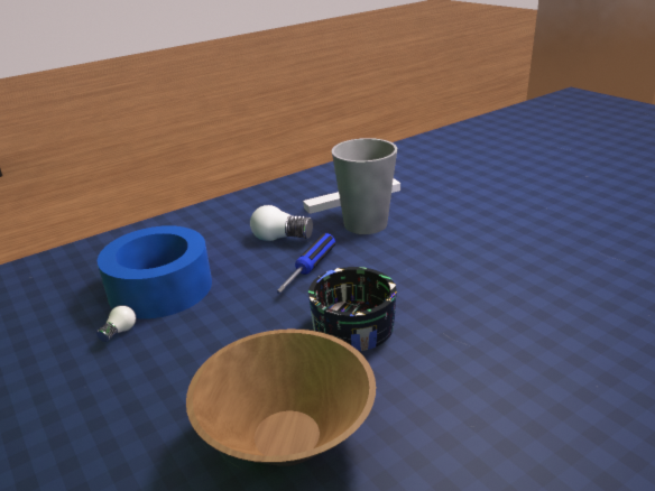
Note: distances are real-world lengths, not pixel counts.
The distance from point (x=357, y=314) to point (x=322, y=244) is 17.2 centimeters.
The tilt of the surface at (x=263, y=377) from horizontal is 52°.
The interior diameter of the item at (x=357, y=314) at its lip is 7.1 centimeters.
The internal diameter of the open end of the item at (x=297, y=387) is 12.8 centimeters.
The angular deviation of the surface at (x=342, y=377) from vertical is 38°.
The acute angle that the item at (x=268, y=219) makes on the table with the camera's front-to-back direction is 69°.
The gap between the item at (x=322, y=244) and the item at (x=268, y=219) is 1.3 centimeters.
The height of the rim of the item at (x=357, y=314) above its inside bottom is 3.6 centimeters.
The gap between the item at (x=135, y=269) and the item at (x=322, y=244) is 7.8 centimeters.
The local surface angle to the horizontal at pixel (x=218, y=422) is 52°.
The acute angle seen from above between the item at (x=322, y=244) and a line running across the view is 64°.
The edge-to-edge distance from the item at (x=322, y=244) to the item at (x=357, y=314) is 4.8 centimeters.
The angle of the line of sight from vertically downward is 61°.
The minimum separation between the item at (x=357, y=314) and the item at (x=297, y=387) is 4.2 centimeters.
